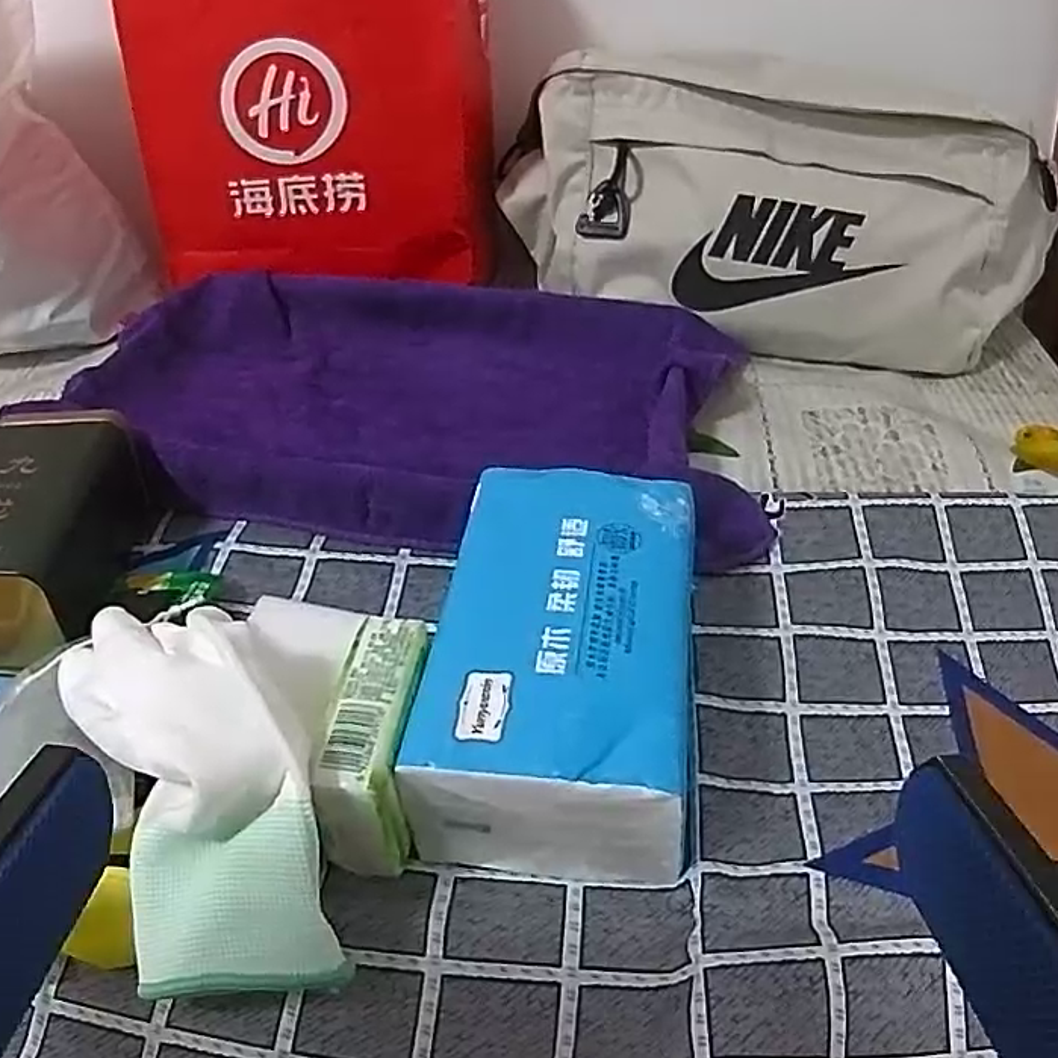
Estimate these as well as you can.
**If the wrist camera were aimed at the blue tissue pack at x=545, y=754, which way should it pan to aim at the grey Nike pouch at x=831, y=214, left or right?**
right

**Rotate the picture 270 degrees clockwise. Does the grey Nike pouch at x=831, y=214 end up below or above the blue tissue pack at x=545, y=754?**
above

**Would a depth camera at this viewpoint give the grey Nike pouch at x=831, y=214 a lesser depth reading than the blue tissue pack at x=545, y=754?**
no

